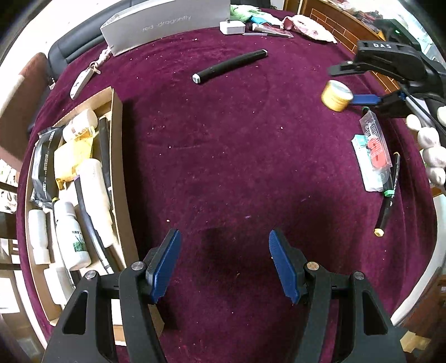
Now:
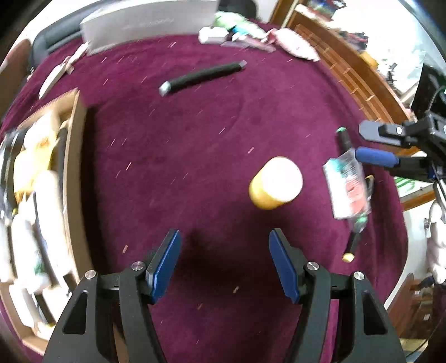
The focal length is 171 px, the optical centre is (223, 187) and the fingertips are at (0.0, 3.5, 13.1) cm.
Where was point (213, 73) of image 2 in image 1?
[238, 62]
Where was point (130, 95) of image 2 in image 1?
[162, 89]
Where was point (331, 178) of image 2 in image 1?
[358, 152]
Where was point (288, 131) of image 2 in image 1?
[314, 111]
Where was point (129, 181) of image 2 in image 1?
[170, 163]
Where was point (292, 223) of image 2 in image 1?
[322, 197]
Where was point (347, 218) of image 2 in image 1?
[375, 192]
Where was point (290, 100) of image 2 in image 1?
[313, 82]
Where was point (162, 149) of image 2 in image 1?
[198, 133]
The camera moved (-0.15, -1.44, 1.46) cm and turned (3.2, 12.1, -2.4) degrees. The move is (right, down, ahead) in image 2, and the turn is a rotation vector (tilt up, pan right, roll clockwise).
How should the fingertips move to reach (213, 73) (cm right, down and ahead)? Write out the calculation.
In image 1: (238, 62)
Lens distortion: too large to triangulate
Depth ~ 20.7 cm
Right of the camera ~ -1.5 cm
Down from the camera ~ -16.5 cm
Offset = (right, down, depth) - fingertips = (-1.5, -16.5, 20.7) - (0.0, 3.5, 13.1) = (-1.5, -20.0, 7.6) cm
If I closed now, would that point be between the fingertips? no
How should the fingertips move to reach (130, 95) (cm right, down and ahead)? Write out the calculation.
In image 1: (162, 89)
Lens distortion: too large to triangulate
Depth ~ 18.0 cm
Right of the camera ~ -12.5 cm
Down from the camera ~ -12.4 cm
Offset = (right, down, depth) - fingertips = (-12.5, -12.4, 18.0) - (0.0, 3.5, 13.1) = (-12.5, -15.9, 4.9) cm
If I closed now, would that point be between the fingertips? no
